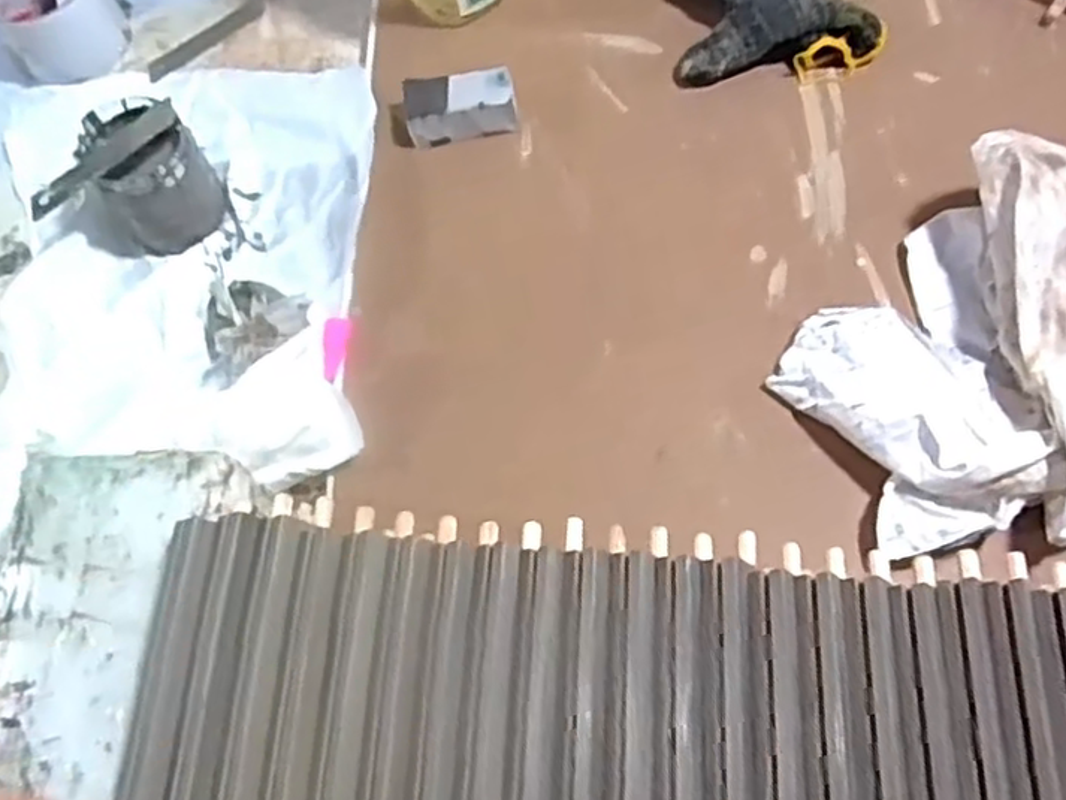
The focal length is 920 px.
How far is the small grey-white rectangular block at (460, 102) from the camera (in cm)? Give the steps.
Opposite edges: (403, 116), (516, 100)
Physical size ≈ 7.1 cm
Size in pixels = √((516 − 403)² + (116 − 100)²) = 114 px
Depth = focal length × physical size / size in pixels = 920 × 7.1 / 114 = 57.3 cm
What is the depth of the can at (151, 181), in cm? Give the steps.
Opposite edges: (91, 115), (182, 252)
Physical size ≈ 10.1 cm
Size in pixels = √((182 − 91)² + (252 − 115)²) = 164 px
Depth = focal length × physical size / size in pixels = 920 × 10.1 / 164 = 56.7 cm
